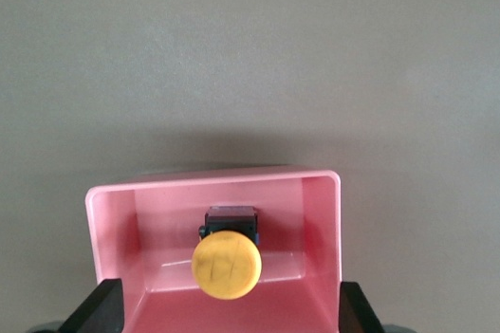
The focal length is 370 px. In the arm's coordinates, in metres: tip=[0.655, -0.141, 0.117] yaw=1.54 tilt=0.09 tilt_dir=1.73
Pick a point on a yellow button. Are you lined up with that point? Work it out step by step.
Yellow button: at (225, 264)
Where the gripper would land: (232, 259)
Offset right in the picture ≈ -0.004 m
Offset up in the picture ≈ -0.002 m
Picture right, in the arm's axes = (cos(yaw), sin(yaw)) = (cos(1.54), sin(1.54)) = (0.031, 1.000)
Picture up, in the arm's axes = (-sin(yaw), cos(yaw)) = (-1.000, 0.031)
Move = offset right · picture right + offset up · picture up = -0.004 · (0.031, 1.000) + (-0.002) · (-1.000, 0.031) = (0.002, -0.004) m
Target = tip + move = (0.655, -0.141) + (0.002, -0.004) = (0.657, -0.145) m
Distance to move = √(0.002² + (-0.004)²) = 0.004 m
Lined up (within 0.02 m)? 0.004 < 0.02, so yes
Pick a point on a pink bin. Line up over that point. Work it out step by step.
Pink bin: at (145, 219)
Where the gripper would land: (232, 259)
Offset right in the picture ≈ -0.063 m
Offset up in the picture ≈ 0.003 m
Picture right, in the arm's axes = (cos(yaw), sin(yaw)) = (cos(1.54), sin(1.54)) = (0.031, 1.000)
Picture up, in the arm's axes = (-sin(yaw), cos(yaw)) = (-1.000, 0.031)
Move = offset right · picture right + offset up · picture up = -0.063 · (0.031, 1.000) + 0.003 · (-1.000, 0.031) = (-0.005, -0.063) m
Target = tip + move = (0.655, -0.141) + (-0.005, -0.063) = (0.650, -0.204) m
Distance to move = √((-0.005)² + (-0.063)²) = 0.063 m
Already lined up (within 0.02 m)? 0.063 ≥ 0.02, so no
